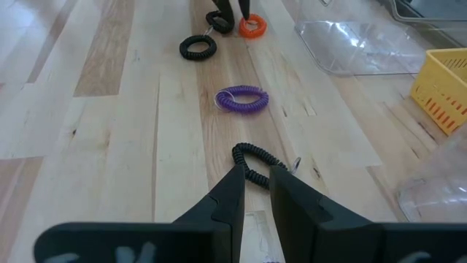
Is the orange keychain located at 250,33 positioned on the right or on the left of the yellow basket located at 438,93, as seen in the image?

left

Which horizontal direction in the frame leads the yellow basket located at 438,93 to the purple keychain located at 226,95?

left

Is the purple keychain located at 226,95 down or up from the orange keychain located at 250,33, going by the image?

down

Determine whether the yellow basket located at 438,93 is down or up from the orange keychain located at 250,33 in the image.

down

